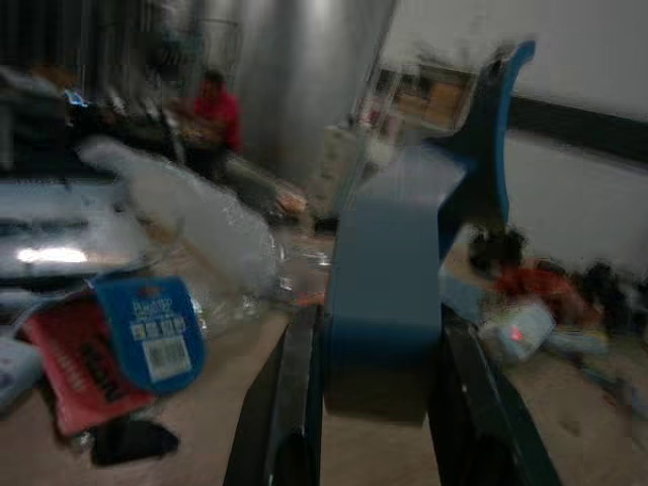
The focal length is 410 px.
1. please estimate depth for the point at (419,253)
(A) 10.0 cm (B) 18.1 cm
(A)
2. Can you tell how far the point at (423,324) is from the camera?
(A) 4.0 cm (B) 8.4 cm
(B)
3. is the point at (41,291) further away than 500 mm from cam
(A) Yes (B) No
(B)
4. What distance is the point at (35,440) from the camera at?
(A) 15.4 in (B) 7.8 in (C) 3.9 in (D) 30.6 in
(B)
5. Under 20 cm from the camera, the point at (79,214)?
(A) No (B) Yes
(A)
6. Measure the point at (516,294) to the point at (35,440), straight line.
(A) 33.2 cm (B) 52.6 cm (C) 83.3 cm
(B)
